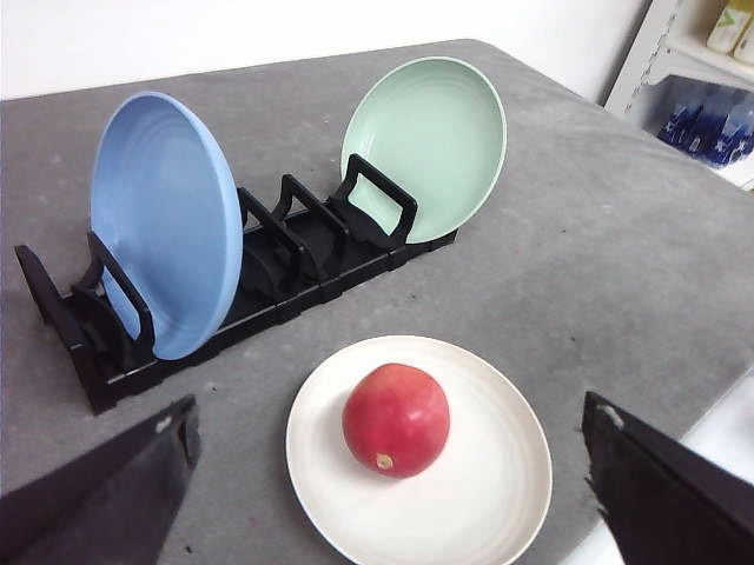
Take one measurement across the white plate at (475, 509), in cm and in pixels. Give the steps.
Real size ≈ 20.5 cm
Edge pixels: (286, 450), (548, 450)
Apparent size = 548 - 286 = 262 px
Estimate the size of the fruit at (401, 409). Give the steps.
Real size ≈ 7.6 cm
Edge pixels: (375, 470), (418, 370)
Apparent size = sqrt((418 - 375)^2 + (470 - 370)^2) = 109 px
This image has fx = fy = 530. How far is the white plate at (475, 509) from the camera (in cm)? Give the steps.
Depth = focal length * real size / apparent size = 530 * 20.5 / 262 = 41.5 cm
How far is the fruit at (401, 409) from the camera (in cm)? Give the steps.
Depth = focal length * real size / apparent size = 530 * 7.6 / 109 = 37.0 cm
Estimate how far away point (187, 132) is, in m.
0.39
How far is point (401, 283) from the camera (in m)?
0.57
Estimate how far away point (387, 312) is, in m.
0.54
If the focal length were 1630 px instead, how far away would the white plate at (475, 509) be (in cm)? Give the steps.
Depth = focal length * real size / apparent size = 1630 * 20.5 / 262 = 127.5 cm
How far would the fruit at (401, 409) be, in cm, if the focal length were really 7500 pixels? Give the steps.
Depth = focal length * real size / apparent size = 7500 * 7.6 / 109 = 522.9 cm
